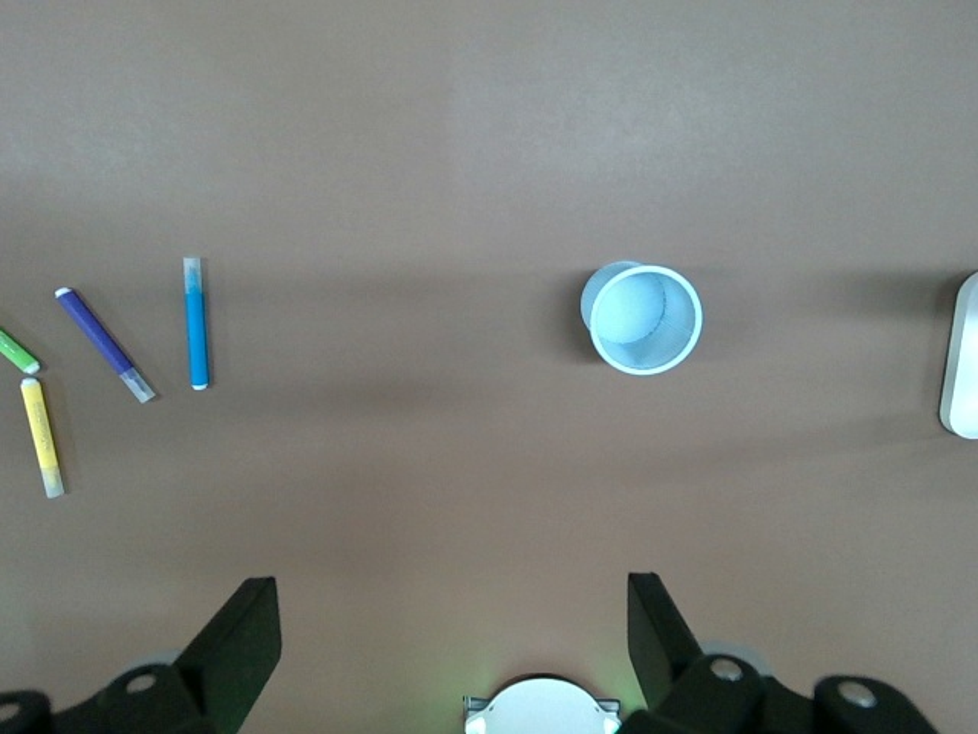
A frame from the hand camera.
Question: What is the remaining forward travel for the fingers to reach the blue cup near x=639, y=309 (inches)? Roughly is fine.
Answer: approximately 16in

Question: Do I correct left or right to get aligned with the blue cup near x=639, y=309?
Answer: right

